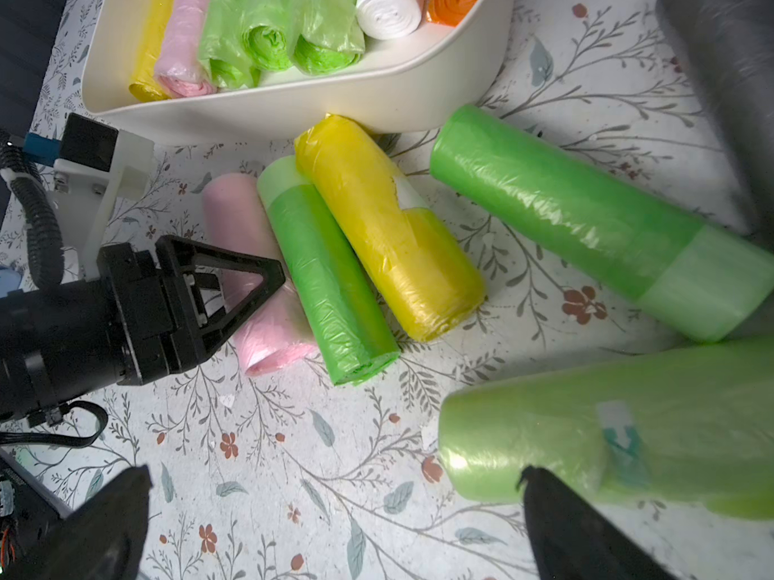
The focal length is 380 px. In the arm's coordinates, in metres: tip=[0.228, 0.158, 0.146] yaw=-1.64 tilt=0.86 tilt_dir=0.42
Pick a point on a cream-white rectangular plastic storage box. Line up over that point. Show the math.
Cream-white rectangular plastic storage box: pixel (312, 101)
Spot straight below the gripper: (438, 445)
Offset right in the image: about -0.059 m
Offset up in the image: about 0.178 m
Image right, in the arm's axes = (cos(yaw), sin(yaw)) = (cos(-1.64), sin(-1.64)) = (-0.069, -0.998)
Image up, in the arm's axes = (-sin(yaw), cos(yaw)) = (0.998, -0.069)
Move = offset right * image right + offset up * image up = -0.059 * (-0.069, -0.998) + 0.178 * (0.998, -0.069) = (0.182, 0.047) m
Target = tip + move = (0.228, 0.158) + (0.182, 0.047) = (0.410, 0.205) m
Length of the move = sqrt(0.182^2 + 0.047^2) = 0.188 m
Lined up before the move (within 0.02 m)? 0.188 >= 0.02, so no
